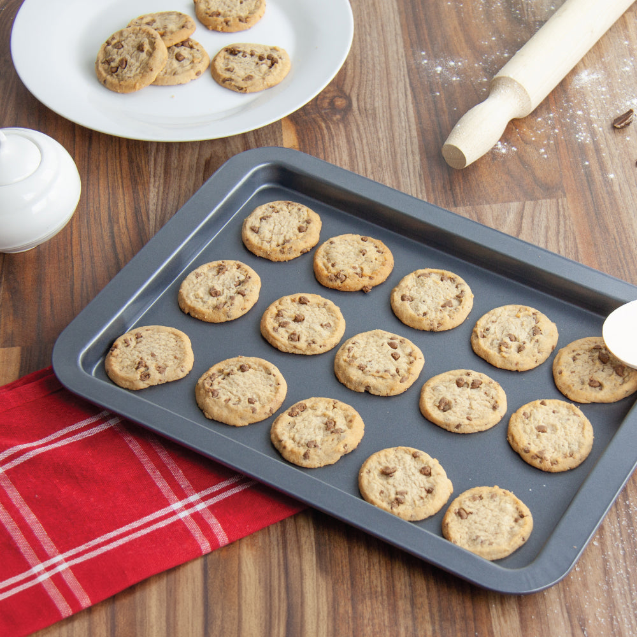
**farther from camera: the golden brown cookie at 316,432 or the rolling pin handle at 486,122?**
the rolling pin handle

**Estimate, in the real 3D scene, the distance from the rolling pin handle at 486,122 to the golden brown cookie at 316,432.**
26.5 cm

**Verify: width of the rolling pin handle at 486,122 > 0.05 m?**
no

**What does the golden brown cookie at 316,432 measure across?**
5.6 cm

